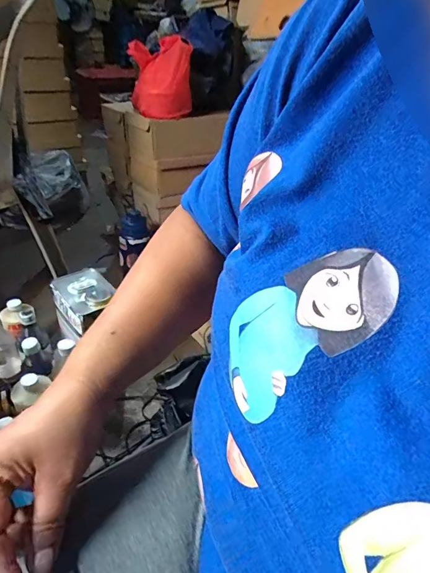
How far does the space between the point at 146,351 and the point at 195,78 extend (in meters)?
0.92

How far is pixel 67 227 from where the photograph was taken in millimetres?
1521

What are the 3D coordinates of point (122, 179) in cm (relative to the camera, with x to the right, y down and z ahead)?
(-29.6, -34.2, 125.0)

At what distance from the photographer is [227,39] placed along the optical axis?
107.9 cm

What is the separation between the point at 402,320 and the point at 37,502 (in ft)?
0.79

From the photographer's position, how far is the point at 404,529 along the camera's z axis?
0.11 meters

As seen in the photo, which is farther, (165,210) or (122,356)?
(165,210)

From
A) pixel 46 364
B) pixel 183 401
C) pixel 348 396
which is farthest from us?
pixel 46 364

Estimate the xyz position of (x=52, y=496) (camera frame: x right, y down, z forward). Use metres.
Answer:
(-0.103, 0.133, 0.247)

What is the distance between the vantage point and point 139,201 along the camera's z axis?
1139mm

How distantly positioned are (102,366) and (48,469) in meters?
0.07

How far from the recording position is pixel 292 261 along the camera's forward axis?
0.18m

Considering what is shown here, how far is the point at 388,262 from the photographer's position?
16.0 centimetres

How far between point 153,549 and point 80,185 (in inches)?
63.01

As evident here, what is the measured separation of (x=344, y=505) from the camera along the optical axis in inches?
5.04

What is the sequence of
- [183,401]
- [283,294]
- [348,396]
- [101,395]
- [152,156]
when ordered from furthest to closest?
[152,156], [183,401], [101,395], [283,294], [348,396]

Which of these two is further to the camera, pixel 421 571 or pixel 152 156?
pixel 152 156

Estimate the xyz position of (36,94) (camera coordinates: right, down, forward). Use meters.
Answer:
(-0.727, -0.785, 1.593)

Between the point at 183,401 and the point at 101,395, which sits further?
the point at 183,401

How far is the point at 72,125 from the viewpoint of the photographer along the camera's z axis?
201.4 cm

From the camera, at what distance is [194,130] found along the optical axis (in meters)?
1.09

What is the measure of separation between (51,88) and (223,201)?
5.810 ft

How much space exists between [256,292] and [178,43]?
1.00 m
